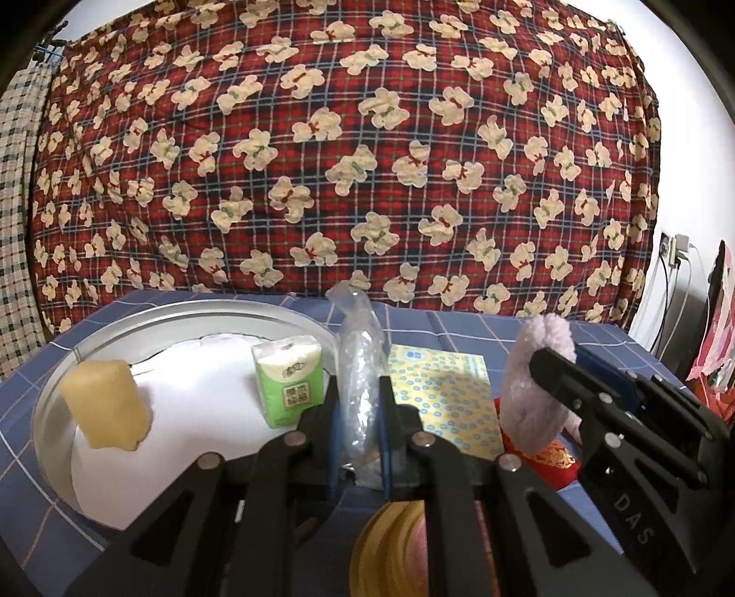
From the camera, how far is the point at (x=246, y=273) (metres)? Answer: 0.463 metres.
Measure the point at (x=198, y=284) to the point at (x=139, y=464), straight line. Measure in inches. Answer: 16.4 inches.
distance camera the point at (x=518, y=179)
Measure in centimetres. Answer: 39.6 centimetres.
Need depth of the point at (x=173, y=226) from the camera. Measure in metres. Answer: 0.410 metres.
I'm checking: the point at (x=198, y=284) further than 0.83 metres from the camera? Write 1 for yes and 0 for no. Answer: 0
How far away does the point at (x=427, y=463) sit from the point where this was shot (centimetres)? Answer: 7.0 centimetres.
